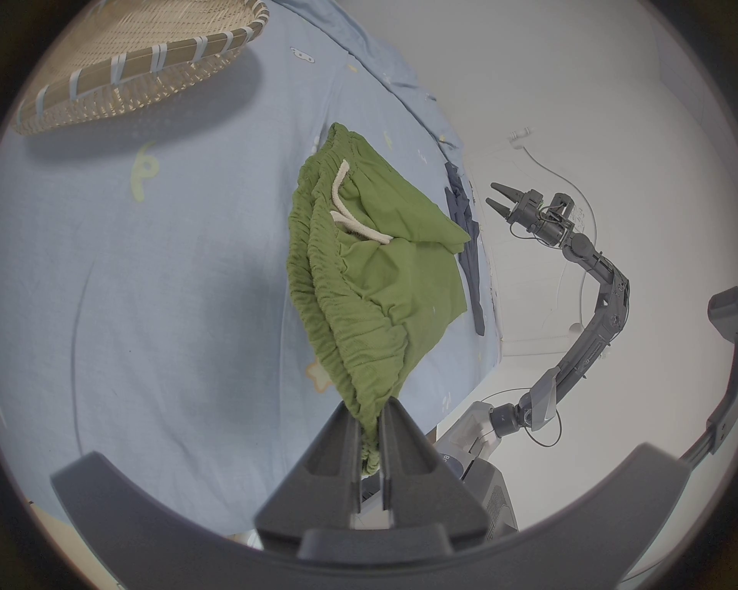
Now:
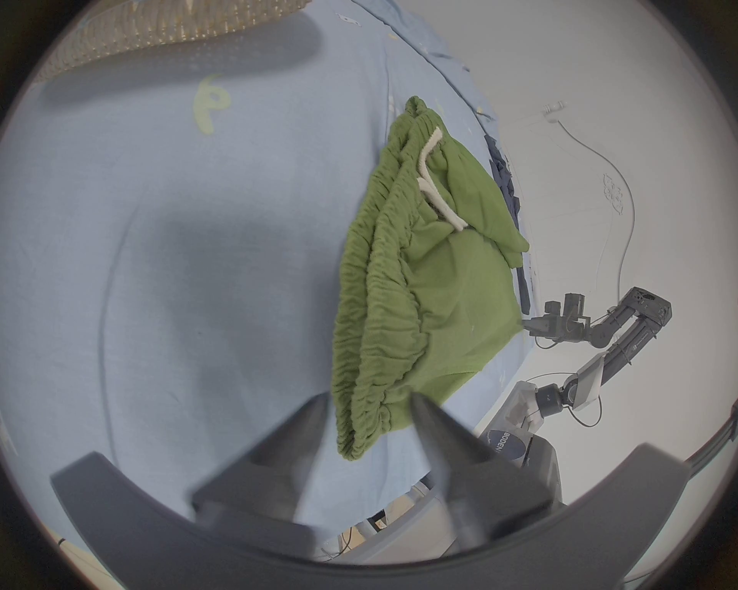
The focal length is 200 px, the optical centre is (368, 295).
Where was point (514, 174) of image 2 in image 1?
[478, 200]
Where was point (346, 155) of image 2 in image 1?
[253, 207]
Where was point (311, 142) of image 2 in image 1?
[221, 199]
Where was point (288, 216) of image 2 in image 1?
[193, 268]
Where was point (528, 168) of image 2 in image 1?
[491, 193]
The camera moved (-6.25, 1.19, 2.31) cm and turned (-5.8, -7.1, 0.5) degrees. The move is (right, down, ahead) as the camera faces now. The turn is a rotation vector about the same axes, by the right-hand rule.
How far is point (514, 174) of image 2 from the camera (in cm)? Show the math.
Match in image 1: (478, 200)
Lens distortion: too large to triangulate
Depth by eye ≈ 90.7 cm
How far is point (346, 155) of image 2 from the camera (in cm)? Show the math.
Match in image 1: (253, 207)
Lens distortion: too large to triangulate
Depth by eye ≈ 12.3 cm
